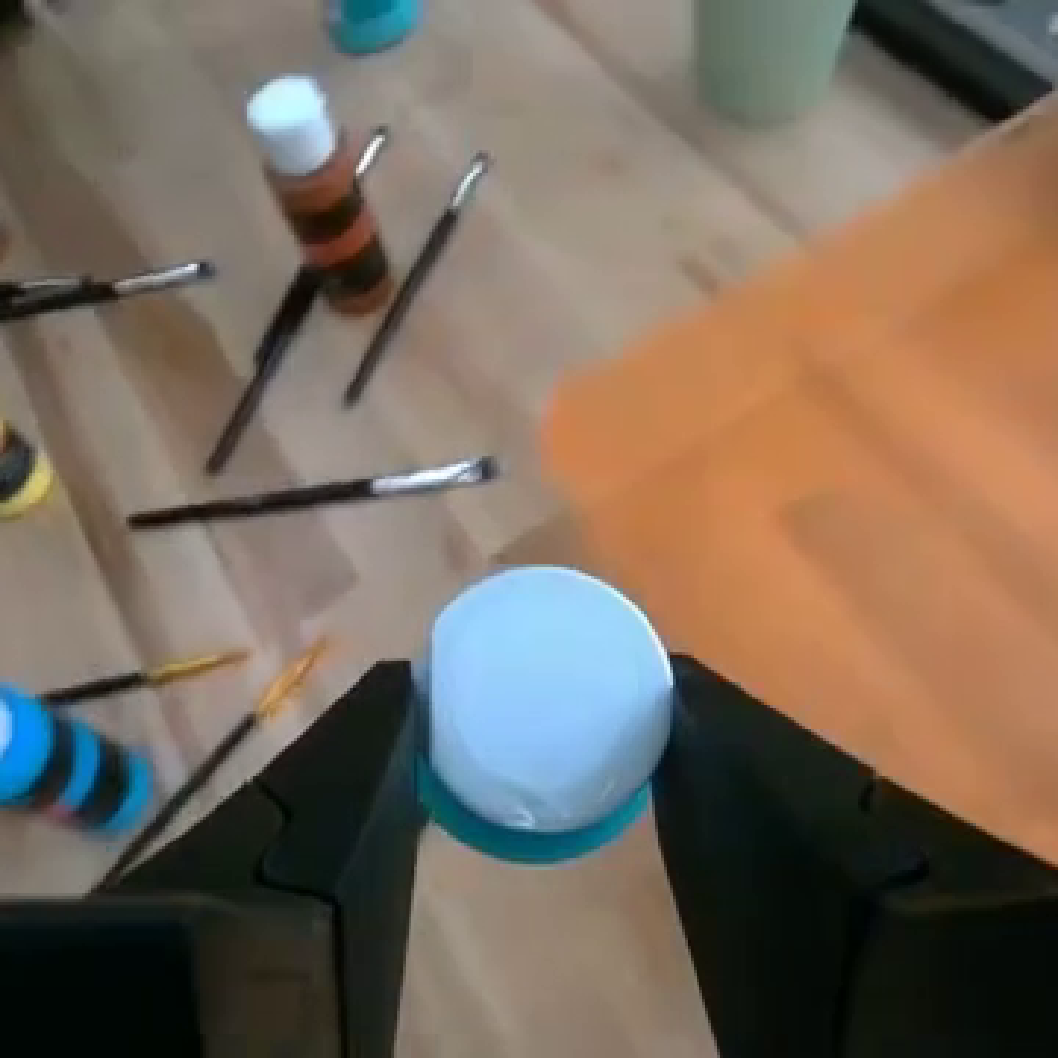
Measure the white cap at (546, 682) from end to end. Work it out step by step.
Actual size ≈ 2.5 cm
Edges: (546, 568), (546, 830)
Size in pixels = 830 - 568 = 262 px
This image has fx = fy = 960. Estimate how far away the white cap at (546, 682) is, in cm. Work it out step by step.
Depth = focal length · actual size / size in pixels = 960 · 2.5 / 262 = 9.2 cm
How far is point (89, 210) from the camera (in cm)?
47.5
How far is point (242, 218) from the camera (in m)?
0.452
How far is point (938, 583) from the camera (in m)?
0.317
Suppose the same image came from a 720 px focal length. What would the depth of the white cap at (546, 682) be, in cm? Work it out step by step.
Depth = focal length · actual size / size in pixels = 720 · 2.5 / 262 = 6.9 cm
